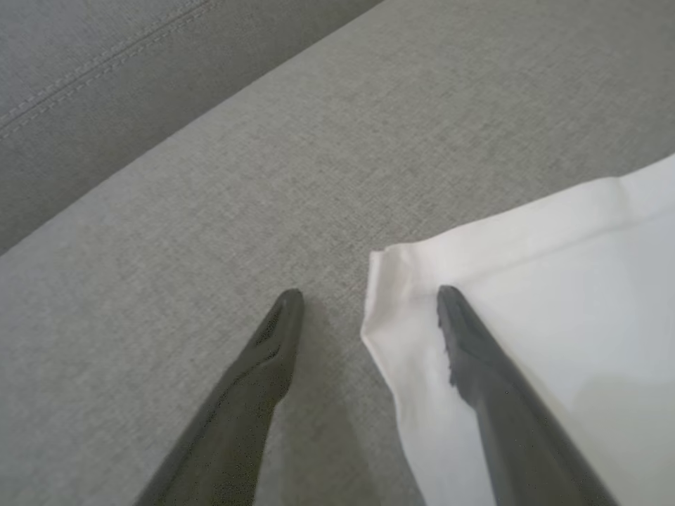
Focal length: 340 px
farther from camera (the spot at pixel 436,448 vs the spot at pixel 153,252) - The spot at pixel 153,252
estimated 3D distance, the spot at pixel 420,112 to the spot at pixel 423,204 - 4.4 centimetres
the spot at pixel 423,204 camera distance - 11.3 centimetres
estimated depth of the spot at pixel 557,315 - 8.8 centimetres
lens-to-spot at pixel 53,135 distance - 23.1 centimetres
